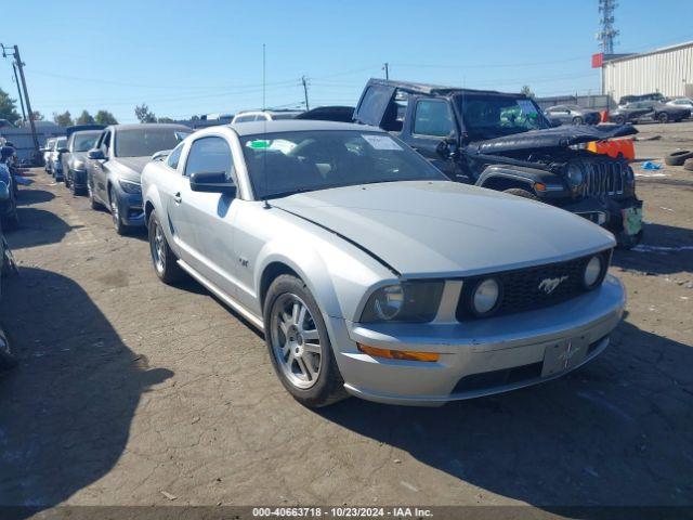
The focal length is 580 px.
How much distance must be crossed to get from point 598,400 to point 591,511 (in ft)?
3.34

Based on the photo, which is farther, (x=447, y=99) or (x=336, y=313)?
(x=447, y=99)

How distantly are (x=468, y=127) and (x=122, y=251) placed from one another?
4.72 m

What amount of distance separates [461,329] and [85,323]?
3.63 m

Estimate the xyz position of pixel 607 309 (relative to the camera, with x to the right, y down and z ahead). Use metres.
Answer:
(1.42, 0.27, 3.14)

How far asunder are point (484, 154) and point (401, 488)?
4.66 m

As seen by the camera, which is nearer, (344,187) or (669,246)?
(344,187)

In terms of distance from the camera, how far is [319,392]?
3.13 metres

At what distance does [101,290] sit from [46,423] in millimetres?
2755

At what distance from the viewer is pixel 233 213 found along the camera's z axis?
396 centimetres

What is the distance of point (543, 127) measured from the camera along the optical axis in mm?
7691

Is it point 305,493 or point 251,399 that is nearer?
point 305,493

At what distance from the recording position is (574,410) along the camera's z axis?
3.29m

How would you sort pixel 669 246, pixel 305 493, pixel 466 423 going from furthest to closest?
1. pixel 669 246
2. pixel 466 423
3. pixel 305 493

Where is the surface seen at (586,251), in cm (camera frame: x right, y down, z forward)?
(130, -4, 314)

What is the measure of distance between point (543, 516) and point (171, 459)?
182cm

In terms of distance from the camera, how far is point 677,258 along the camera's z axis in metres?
6.25

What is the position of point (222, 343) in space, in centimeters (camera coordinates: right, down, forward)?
(-95, 64, 441)

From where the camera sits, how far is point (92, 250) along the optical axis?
7.80m

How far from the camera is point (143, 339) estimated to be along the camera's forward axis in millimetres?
4586

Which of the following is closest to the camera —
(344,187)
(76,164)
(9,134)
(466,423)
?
(466,423)

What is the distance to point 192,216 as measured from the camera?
15.4ft

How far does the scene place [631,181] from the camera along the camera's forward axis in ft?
21.1
